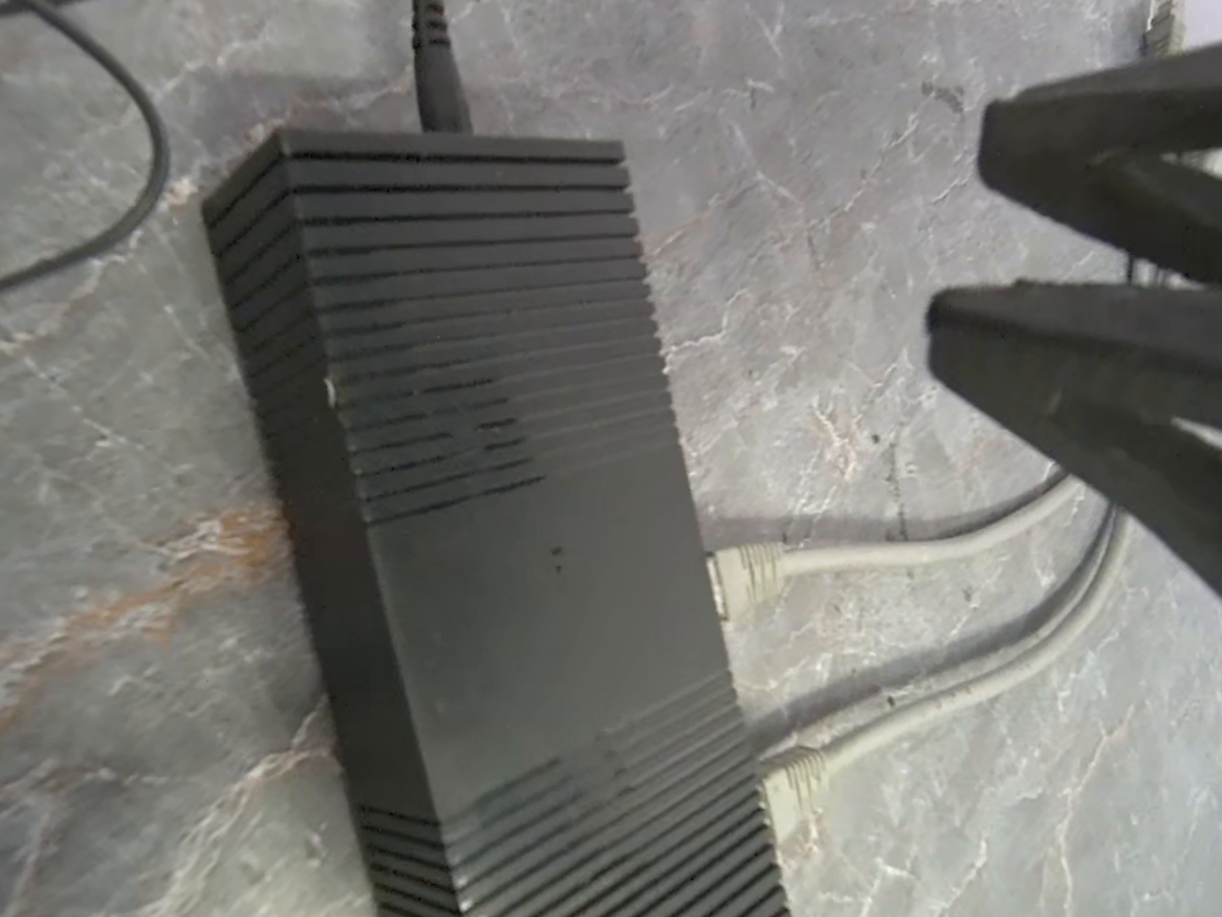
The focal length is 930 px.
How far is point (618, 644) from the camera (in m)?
0.150
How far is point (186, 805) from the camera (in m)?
0.132
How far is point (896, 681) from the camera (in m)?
0.246
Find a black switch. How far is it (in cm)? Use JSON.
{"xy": [489, 612], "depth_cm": 13.5}
